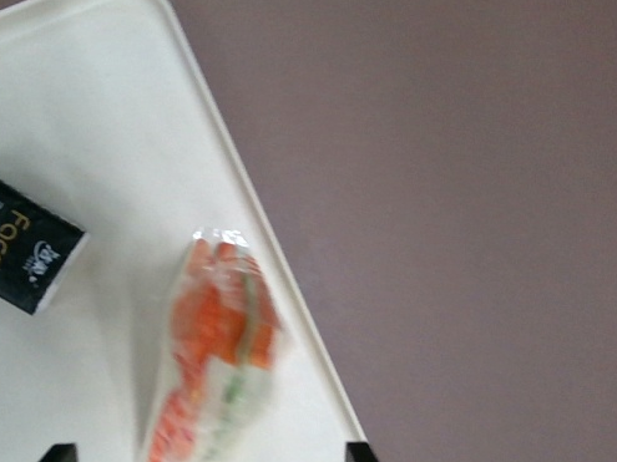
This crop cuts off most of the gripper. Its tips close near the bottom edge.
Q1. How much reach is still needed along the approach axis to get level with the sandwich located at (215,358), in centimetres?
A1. Around 4.6 cm

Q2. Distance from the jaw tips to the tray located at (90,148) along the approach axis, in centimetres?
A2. Around 14.4 cm

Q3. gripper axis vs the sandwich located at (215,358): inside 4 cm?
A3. Yes

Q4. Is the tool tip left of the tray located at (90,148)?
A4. No

